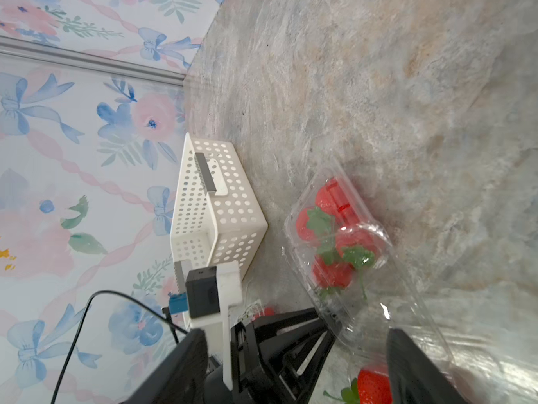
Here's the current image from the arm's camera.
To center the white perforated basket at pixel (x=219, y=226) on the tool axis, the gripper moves 11.0 cm to the left and 10.6 cm down.
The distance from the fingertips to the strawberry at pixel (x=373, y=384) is 15.3 cm.
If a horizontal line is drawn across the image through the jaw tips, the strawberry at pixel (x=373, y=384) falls below it.
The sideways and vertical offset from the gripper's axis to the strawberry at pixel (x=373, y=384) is 5.6 cm to the right and 12.9 cm down.
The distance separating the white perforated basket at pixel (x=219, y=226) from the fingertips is 27.8 cm.
